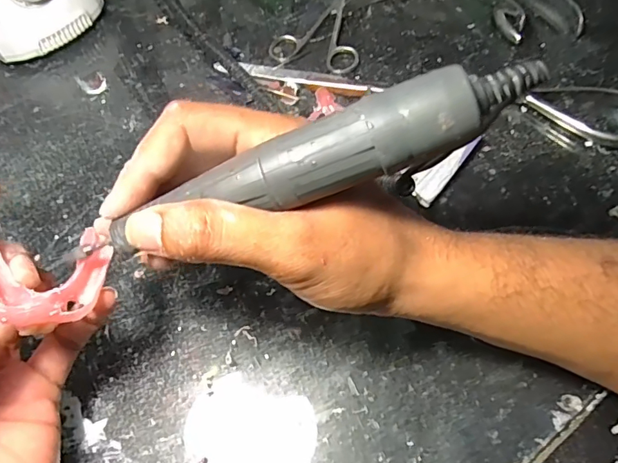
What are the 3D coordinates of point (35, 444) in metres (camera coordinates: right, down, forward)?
(-0.117, 0.091, 0.208)

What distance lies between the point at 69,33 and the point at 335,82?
0.230 meters

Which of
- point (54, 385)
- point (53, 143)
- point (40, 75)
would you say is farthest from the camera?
point (40, 75)

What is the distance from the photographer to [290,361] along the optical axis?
0.266 meters

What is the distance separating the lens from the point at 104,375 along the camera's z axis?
0.877 feet

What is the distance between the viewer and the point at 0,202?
33.2 cm

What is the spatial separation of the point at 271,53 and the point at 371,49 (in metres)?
0.082

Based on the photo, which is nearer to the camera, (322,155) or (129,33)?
(322,155)

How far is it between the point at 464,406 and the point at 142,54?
0.356m

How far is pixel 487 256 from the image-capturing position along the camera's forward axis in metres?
0.199

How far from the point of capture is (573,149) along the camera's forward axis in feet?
1.080

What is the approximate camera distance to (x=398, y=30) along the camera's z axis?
398 millimetres

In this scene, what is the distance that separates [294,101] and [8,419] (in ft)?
0.863

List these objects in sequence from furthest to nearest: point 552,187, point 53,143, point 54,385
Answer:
point 53,143
point 552,187
point 54,385

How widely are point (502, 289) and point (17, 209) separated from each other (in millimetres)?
311

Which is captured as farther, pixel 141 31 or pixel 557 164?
pixel 141 31

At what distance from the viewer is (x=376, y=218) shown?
190 millimetres

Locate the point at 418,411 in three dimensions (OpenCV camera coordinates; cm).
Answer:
(5.7, 9.3, 25.0)

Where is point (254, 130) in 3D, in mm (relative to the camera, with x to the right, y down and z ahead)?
(-21, -40, 187)

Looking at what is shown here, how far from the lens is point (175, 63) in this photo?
0.393 metres

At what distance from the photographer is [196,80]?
38.2cm

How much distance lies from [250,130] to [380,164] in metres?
0.056

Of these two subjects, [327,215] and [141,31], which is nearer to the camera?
[327,215]
